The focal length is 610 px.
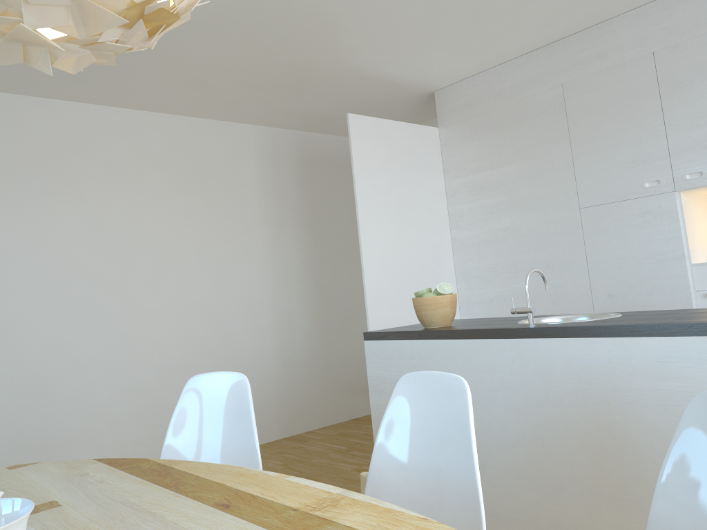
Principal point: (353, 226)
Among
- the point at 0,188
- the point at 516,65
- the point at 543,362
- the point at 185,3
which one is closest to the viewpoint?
the point at 185,3

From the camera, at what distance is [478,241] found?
4.63 metres

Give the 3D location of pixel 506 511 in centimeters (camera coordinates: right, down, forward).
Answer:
(58, 108, 232)

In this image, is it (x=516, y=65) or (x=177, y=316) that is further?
(x=177, y=316)

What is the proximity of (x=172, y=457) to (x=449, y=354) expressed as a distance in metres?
1.14

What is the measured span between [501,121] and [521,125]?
18cm

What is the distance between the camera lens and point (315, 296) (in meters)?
5.56

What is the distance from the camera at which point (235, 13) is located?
10.9 feet

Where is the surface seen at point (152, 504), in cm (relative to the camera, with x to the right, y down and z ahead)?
(-43, 60, 132)

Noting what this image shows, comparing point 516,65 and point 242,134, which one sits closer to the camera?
point 516,65

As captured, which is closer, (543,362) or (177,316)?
(543,362)

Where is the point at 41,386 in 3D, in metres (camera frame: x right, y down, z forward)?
(-2.04, 1.04, 3.99)

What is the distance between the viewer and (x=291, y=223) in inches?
217

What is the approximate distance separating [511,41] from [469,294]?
1.87 meters

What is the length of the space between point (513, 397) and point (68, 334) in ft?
10.3

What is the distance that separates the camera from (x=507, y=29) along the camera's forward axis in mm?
3869

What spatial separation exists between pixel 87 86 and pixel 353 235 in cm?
278

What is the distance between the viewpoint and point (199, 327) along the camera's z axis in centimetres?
478

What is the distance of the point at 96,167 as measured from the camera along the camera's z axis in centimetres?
444

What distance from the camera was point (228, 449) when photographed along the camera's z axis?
214cm

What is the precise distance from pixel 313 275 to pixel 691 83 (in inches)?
132

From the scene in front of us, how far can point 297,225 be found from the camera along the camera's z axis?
5547 mm

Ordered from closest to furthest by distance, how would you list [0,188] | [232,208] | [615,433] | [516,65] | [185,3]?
1. [185,3]
2. [615,433]
3. [0,188]
4. [516,65]
5. [232,208]
